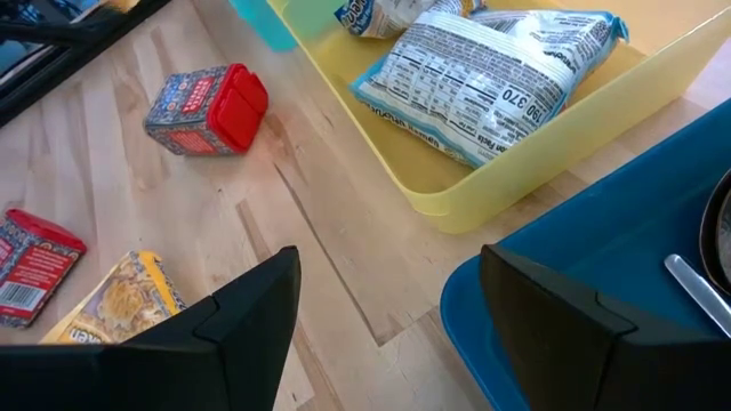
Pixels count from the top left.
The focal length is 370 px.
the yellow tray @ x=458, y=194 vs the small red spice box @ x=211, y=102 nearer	The yellow tray
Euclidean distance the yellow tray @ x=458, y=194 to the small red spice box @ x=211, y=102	21.4 cm
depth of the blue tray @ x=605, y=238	17.7 cm
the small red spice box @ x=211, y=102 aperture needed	9.6 cm
